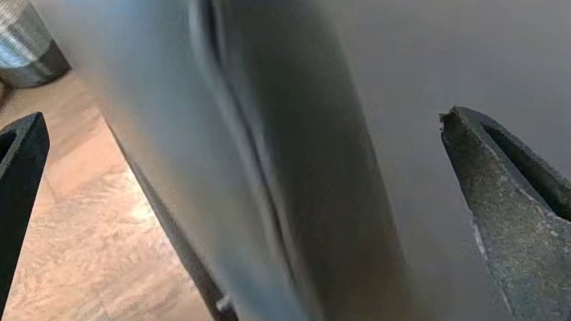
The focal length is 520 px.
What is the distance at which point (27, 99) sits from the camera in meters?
1.284

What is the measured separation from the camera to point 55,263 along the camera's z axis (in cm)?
97.4

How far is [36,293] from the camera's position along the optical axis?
3.098 feet

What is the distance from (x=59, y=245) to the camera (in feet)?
3.267

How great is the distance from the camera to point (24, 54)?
1.170 m
